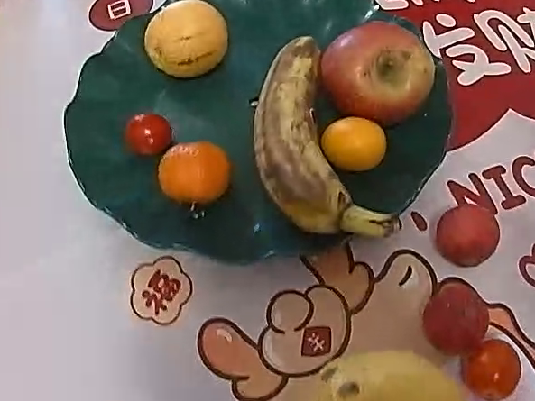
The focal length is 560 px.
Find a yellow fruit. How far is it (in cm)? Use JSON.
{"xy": [188, 39], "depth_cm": 31.8}
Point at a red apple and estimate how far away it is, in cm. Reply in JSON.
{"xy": [379, 73], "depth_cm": 29.8}
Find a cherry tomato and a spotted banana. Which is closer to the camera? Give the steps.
Cherry tomato: pixel (492, 370), depth ~ 25.8 cm
Spotted banana: pixel (282, 145), depth ~ 28.7 cm
Compare the depths: 25.8 < 28.7
Closer: cherry tomato
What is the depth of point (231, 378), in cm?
27.4
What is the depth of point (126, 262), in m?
0.300
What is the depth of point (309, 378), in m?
0.275
